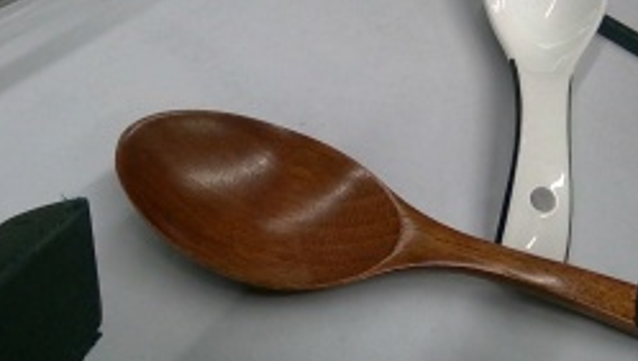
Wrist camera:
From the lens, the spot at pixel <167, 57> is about seventeen centimetres away.
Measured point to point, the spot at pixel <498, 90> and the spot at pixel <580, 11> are four centimetres apart.
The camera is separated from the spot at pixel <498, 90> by seventeen centimetres.
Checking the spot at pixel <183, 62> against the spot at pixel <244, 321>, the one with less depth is the spot at pixel <244, 321>.
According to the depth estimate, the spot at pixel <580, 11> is eighteen centimetres from the camera.
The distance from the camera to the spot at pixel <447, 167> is fifteen centimetres.
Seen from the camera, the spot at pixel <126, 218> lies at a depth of thirteen centimetres.
